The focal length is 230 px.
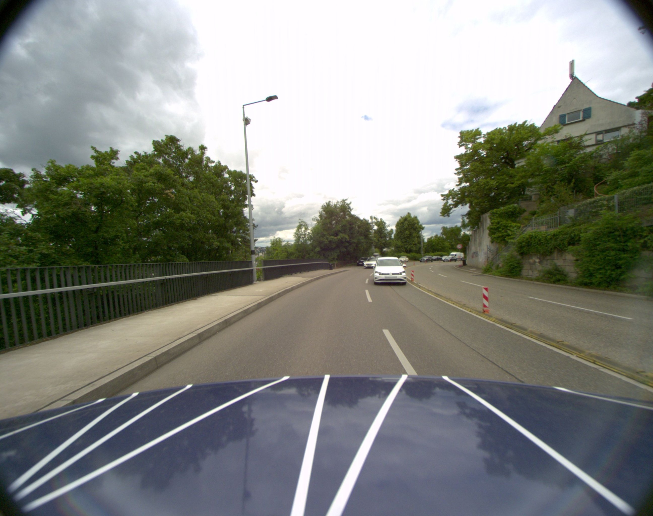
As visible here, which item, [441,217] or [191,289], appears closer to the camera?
[191,289]

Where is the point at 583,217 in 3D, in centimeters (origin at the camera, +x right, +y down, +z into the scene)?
(1148, -195, 1028)

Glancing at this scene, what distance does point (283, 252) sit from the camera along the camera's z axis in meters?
33.3

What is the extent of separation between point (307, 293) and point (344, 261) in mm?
26038

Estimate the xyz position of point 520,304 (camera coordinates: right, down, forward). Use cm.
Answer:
(673, 153, 802)

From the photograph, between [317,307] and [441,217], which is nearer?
[317,307]

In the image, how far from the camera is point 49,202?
6.16 m

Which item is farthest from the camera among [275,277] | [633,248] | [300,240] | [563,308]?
[300,240]

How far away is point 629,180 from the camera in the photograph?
45.8 ft

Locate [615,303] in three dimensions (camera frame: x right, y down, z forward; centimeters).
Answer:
(992, 148, 792)

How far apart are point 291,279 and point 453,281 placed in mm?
11142

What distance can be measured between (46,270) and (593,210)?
64.2 feet

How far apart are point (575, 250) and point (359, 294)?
9.91 m

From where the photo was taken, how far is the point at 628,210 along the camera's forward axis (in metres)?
8.67

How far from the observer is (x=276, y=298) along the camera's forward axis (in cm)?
898

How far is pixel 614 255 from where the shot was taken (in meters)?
8.45

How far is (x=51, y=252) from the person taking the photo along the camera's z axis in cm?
622

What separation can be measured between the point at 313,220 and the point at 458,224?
26.2 m

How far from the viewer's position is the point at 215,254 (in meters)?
16.7

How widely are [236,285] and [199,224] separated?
3749mm

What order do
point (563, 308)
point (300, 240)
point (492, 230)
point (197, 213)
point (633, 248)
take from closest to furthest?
point (563, 308) → point (633, 248) → point (197, 213) → point (492, 230) → point (300, 240)

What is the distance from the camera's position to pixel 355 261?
40.3 metres

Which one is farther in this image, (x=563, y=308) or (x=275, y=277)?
(x=275, y=277)
